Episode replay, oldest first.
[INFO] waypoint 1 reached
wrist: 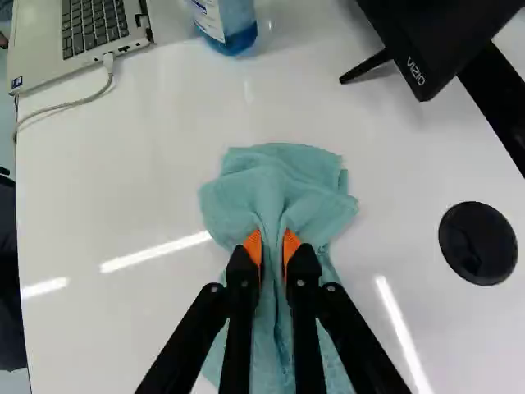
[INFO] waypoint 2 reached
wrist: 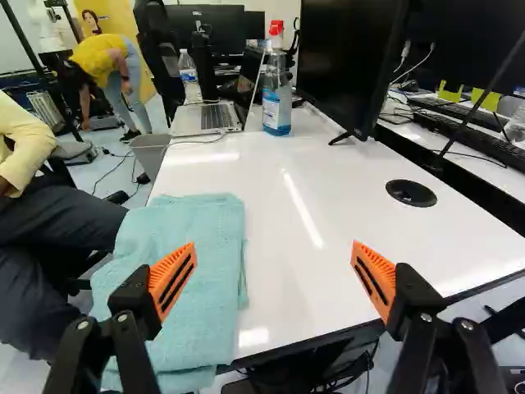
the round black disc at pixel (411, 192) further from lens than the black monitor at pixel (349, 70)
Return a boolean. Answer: False
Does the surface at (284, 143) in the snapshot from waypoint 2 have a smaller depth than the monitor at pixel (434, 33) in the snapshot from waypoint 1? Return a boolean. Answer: False
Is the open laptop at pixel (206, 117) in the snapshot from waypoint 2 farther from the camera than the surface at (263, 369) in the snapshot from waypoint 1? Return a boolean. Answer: True
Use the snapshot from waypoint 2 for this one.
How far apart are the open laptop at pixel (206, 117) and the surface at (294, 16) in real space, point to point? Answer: Around 5029 mm
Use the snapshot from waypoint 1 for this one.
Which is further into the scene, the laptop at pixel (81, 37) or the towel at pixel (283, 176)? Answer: The laptop
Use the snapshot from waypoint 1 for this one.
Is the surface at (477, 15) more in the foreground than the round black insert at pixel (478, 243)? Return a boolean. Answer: True
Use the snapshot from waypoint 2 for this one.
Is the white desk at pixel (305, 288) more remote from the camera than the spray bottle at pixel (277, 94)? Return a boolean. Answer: False
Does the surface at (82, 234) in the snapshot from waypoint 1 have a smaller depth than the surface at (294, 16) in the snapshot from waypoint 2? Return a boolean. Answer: True
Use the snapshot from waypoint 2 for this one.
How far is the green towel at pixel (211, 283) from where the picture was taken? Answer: Around 226 mm
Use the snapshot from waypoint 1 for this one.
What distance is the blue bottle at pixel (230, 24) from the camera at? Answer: Around 231 mm
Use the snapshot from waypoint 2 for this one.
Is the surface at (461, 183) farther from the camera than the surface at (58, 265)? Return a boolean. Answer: False
